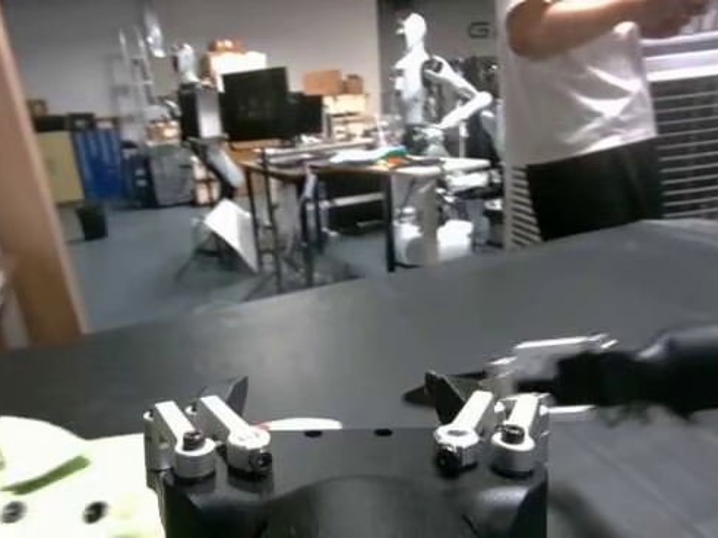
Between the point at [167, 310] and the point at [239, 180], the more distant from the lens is the point at [239, 180].
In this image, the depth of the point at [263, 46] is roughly 23.7 feet.
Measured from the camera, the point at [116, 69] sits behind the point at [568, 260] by 19.3 feet.
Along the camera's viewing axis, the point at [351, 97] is 23.4 feet out.
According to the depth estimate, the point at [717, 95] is 4.3 feet from the camera.
